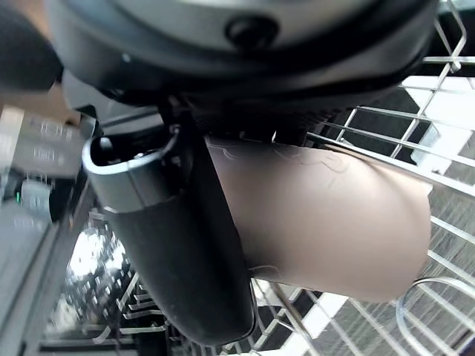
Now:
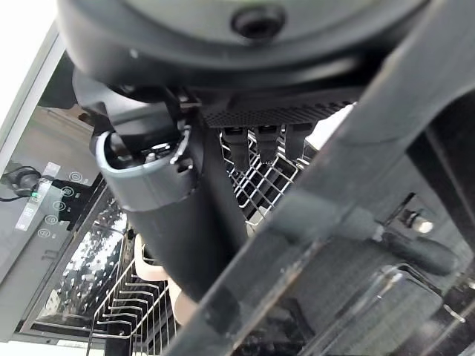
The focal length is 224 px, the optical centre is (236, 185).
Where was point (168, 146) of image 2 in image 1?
moved
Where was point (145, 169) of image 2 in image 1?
moved
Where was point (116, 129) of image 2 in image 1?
moved
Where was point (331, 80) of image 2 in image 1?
on the gripper
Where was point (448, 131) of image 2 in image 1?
moved
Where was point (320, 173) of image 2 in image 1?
moved
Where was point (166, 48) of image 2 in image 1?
moved
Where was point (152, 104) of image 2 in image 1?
moved
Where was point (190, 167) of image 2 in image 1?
moved
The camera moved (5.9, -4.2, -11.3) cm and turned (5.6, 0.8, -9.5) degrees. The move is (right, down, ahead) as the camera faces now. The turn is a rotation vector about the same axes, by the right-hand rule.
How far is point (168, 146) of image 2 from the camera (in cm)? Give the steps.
Same point in image 1: it moved, so can't triangulate
Estimated depth ~ 6.0 cm
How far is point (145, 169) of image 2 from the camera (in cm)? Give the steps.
Same point in image 1: it moved, so can't triangulate
Estimated depth ~ 5.7 cm
